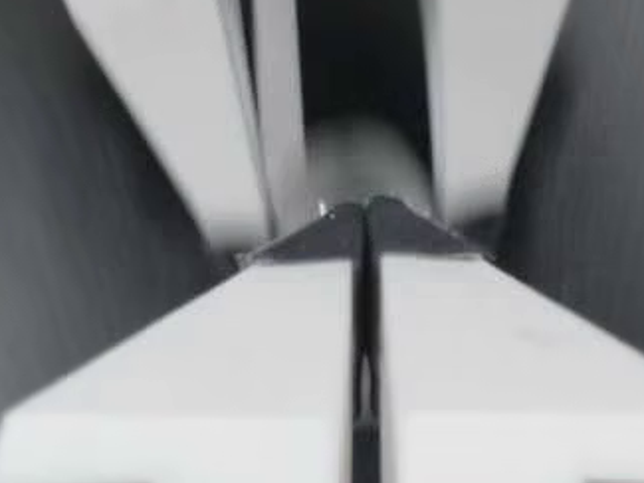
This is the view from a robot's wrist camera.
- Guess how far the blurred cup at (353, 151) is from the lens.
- 26.5 cm or so.
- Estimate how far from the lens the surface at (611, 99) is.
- I'd estimate 26.5 cm.
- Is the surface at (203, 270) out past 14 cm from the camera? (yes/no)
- Yes.
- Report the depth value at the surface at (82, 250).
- Close to 26.1 cm.
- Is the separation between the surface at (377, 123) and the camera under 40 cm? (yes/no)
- Yes.
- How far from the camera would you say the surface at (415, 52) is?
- It's roughly 27.3 cm from the lens.
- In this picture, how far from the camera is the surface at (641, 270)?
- The surface at (641, 270) sits about 25.3 cm away.
